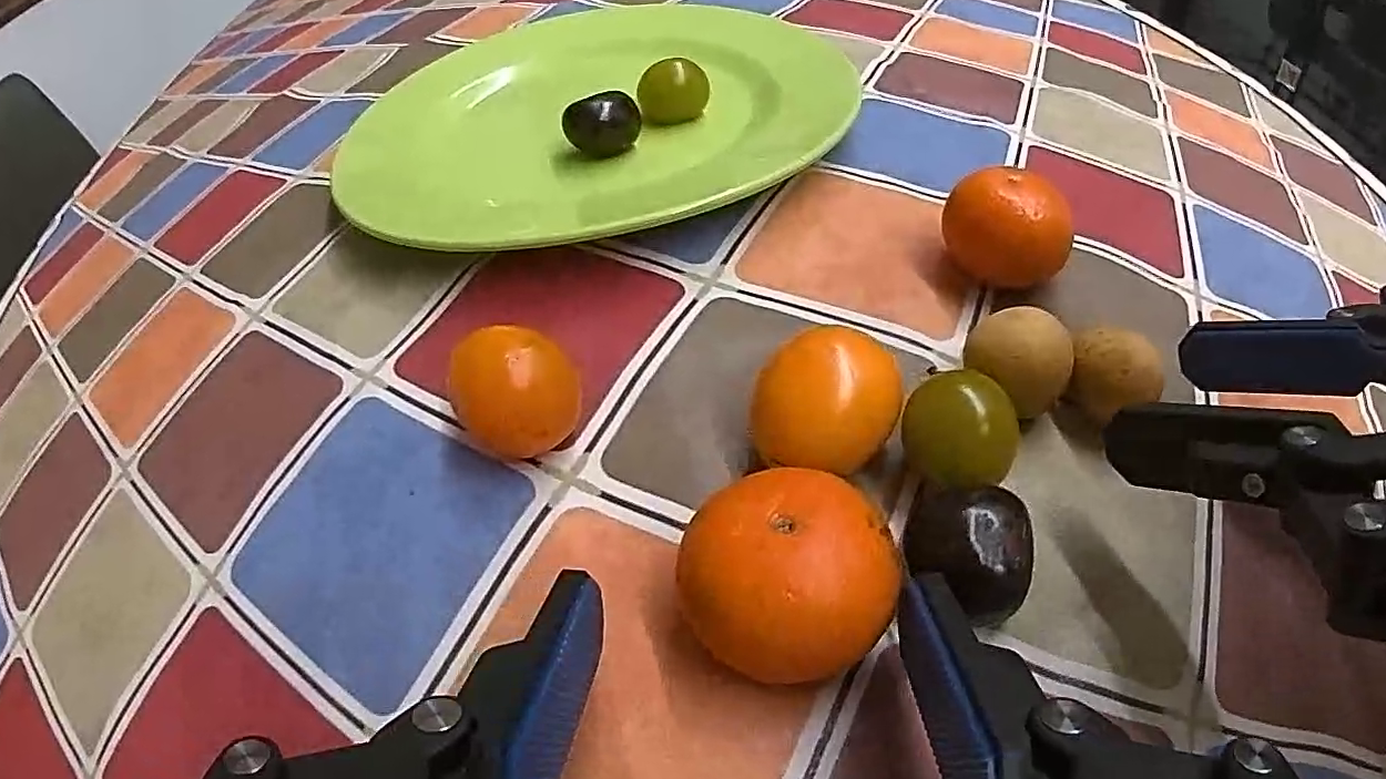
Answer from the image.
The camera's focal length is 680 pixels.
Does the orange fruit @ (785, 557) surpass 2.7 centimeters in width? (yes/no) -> yes
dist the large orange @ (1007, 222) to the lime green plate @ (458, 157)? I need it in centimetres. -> The distance is about 21.0 centimeters.
